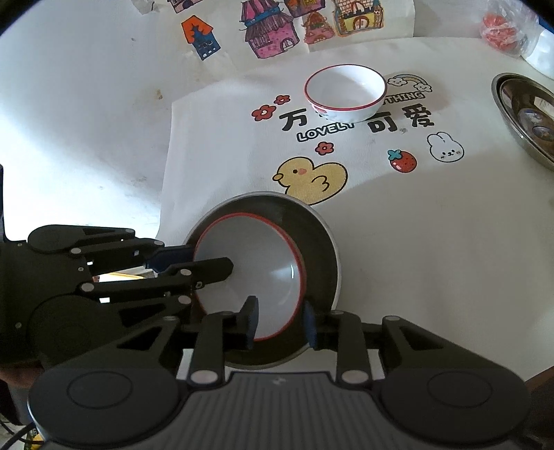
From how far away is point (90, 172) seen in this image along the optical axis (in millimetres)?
503

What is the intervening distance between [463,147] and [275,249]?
0.748ft

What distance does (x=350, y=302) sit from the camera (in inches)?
7.79

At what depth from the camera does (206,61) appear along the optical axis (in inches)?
13.30

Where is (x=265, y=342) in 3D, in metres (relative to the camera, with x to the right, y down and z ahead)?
(-0.008, 0.062, 0.146)

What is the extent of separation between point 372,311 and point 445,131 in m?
0.211

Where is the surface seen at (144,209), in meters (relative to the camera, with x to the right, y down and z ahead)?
(-0.411, -0.093, 0.701)

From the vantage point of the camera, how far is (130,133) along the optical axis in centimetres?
43.8

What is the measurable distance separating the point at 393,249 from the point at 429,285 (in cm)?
4.4

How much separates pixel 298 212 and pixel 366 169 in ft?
0.386

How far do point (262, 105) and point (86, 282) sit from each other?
30.4 cm

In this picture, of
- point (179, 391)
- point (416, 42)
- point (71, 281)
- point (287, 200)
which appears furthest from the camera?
point (416, 42)

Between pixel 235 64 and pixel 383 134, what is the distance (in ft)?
0.930

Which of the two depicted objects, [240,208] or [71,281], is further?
[240,208]

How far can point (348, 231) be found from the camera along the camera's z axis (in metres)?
0.220

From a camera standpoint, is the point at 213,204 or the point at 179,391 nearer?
the point at 179,391

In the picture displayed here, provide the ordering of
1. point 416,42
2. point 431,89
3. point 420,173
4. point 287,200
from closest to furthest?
point 287,200, point 420,173, point 431,89, point 416,42

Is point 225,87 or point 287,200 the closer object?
point 287,200

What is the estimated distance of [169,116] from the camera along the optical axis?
0.427m

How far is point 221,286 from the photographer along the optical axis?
181 millimetres

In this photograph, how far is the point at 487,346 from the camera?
0.474ft

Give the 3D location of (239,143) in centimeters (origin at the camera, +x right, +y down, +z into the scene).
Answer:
(-5.0, -12.1, 30.0)

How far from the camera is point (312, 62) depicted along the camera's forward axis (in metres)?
0.325
